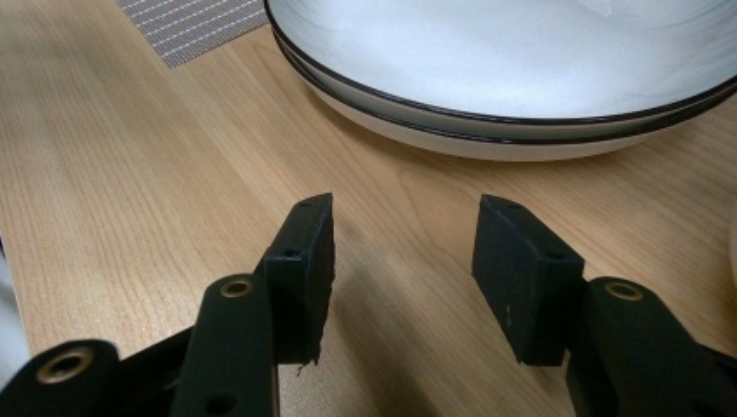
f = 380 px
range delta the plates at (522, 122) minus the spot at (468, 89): -53 mm
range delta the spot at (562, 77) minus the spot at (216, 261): 22 mm
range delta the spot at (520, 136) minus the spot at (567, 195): -30 mm
